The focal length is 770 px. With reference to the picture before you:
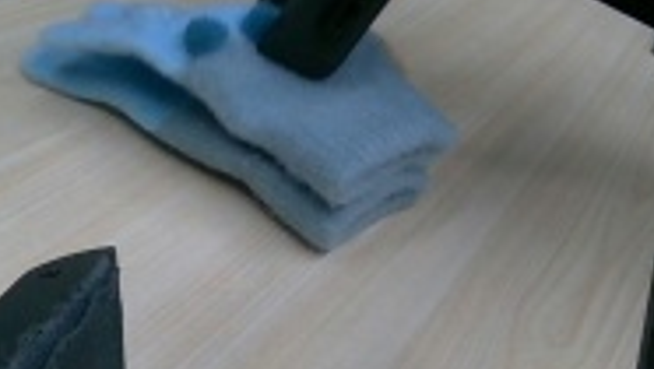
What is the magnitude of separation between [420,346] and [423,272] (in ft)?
0.099

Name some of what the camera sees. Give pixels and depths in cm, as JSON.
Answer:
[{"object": "gloves", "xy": [251, 117], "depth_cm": 21.9}]

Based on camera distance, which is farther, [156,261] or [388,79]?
[388,79]

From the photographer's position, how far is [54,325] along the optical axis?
0.078 m

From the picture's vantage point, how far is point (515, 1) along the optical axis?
429 millimetres

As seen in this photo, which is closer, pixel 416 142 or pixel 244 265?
pixel 244 265

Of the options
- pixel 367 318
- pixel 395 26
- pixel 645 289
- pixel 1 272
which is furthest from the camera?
pixel 395 26

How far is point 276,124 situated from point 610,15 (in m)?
0.308

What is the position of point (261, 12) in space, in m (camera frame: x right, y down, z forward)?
(-0.019, -0.051, 0.231)

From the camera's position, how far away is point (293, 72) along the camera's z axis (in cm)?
23.2

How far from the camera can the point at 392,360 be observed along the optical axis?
20.0 cm

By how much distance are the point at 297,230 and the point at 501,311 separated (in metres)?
0.066

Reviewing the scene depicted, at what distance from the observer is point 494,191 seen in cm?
27.7

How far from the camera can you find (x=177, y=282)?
20.0 centimetres

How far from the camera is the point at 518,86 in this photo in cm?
35.0

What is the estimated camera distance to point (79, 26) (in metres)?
0.247

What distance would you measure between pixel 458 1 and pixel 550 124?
0.106m

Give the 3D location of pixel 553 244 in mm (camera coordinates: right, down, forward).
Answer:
(78, 21, 263)
